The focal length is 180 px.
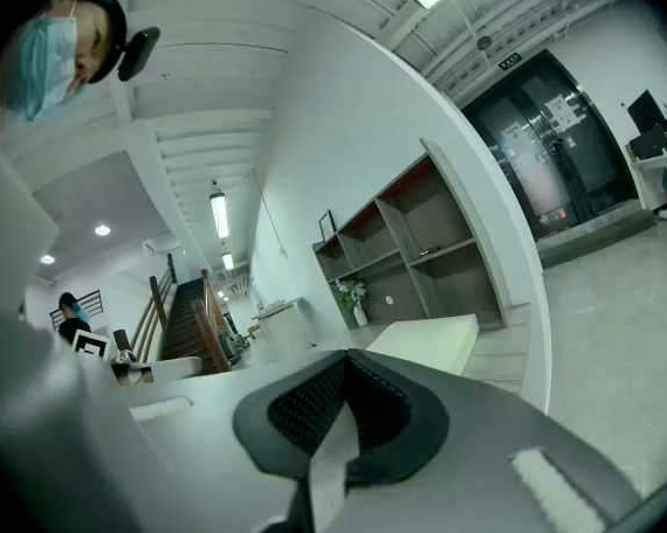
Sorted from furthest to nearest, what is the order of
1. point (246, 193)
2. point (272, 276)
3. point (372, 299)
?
point (272, 276) > point (246, 193) > point (372, 299)

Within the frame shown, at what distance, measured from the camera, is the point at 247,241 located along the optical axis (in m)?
4.14

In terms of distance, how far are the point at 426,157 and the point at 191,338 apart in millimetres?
4152

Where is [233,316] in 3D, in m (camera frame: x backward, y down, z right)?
(-5.021, 1.530, -3.101)

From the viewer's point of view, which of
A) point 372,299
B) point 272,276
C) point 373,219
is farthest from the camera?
point 272,276

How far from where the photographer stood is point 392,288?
854mm

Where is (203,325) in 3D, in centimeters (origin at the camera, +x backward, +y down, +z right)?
(-222.8, 86.0, -191.8)

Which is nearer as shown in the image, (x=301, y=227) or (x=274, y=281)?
(x=301, y=227)

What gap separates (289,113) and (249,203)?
207.1cm

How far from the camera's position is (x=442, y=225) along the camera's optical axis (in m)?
0.55

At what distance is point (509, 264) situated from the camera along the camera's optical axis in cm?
40.0

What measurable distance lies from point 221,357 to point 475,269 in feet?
9.82

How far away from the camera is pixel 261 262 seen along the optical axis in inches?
137.72

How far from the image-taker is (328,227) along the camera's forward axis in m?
1.13

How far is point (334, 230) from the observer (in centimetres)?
108.6

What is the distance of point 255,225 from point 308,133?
225.2 centimetres

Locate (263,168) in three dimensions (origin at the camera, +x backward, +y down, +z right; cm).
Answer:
(-189.2, -115.9, -84.6)

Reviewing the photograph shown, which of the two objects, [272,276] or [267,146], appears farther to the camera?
[272,276]

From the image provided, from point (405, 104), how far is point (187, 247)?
412.3cm

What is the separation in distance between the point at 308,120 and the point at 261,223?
1.87 meters

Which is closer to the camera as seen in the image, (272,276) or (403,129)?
(403,129)

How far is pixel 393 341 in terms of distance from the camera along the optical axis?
54.0 cm

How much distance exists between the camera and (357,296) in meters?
0.93
